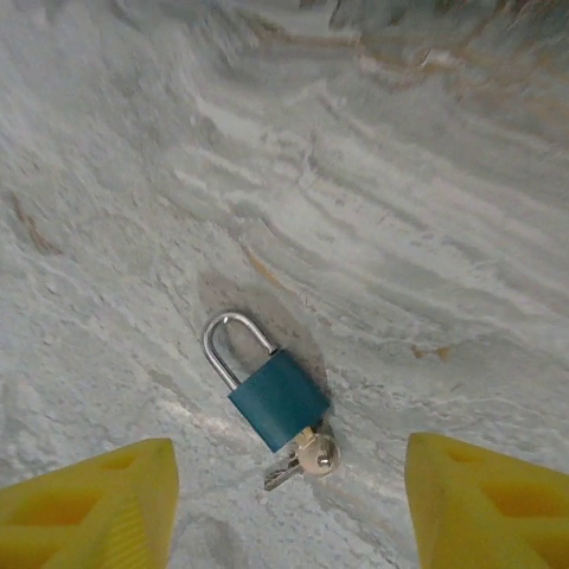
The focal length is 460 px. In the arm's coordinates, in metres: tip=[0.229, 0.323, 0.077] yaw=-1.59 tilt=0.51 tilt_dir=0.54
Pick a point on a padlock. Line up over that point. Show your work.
Padlock: at (279, 401)
Spot straight below the gripper: (344, 388)
Offset right in the picture ≈ -0.019 m
Offset up in the picture ≈ -0.002 m
Picture right, in the arm's axes = (cos(yaw), sin(yaw)) = (cos(-1.59), sin(-1.59)) = (-0.019, -1.000)
Picture up, in the arm's axes = (-sin(yaw), cos(yaw)) = (1.000, -0.019)
Move = offset right × picture right + offset up × picture up = -0.019 × (-0.019, -1.000) + (-0.002) × (1.000, -0.019) = (-0.002, 0.019) m
New position = tip + move = (0.229, 0.323) + (-0.002, 0.019) = (0.227, 0.342) m
Distance to move = √((-0.002)² + 0.019²) = 0.019 m
Lined up to begin with (within 0.02 m)? 0.019 < 0.02, so yes
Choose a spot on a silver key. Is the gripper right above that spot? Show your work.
Silver key: at (315, 453)
Spot straight below the gripper: (344, 388)
Offset right in the picture ≈ -0.010 m
Offset up in the picture ≈ -0.022 m
Picture right, in the arm's axes = (cos(yaw), sin(yaw)) = (cos(-1.59), sin(-1.59)) = (-0.019, -1.000)
Picture up, in the arm's axes = (-sin(yaw), cos(yaw)) = (1.000, -0.019)
Move = offset right × picture right + offset up × picture up = -0.010 × (-0.019, -1.000) + (-0.022) × (1.000, -0.019) = (-0.022, 0.010) m
New position = tip + move = (0.229, 0.323) + (-0.022, 0.010) = (0.207, 0.333) m
Distance to move = √((-0.022)² + 0.010²) = 0.024 m
Lined up (within 0.02 m)? 0.024 ≥ 0.02, so no
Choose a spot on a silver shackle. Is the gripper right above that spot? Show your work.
Silver shackle: at (223, 344)
Spot straight below the gripper: (344, 388)
Offset right in the picture ≈ -0.042 m
Offset up in the picture ≈ 0.014 m
Picture right, in the arm's axes = (cos(yaw), sin(yaw)) = (cos(-1.59), sin(-1.59)) = (-0.019, -1.000)
Picture up, in the arm's axes = (-sin(yaw), cos(yaw)) = (1.000, -0.019)
Move = offset right × picture right + offset up × picture up = -0.042 × (-0.019, -1.000) + 0.014 × (1.000, -0.019) = (0.015, 0.042) m
New position = tip + move = (0.229, 0.323) + (0.015, 0.042) = (0.244, 0.365) m
Distance to move = √(0.015² + 0.042²) = 0.045 m
Lined up (within 0.02 m)? 0.045 ≥ 0.02, so no
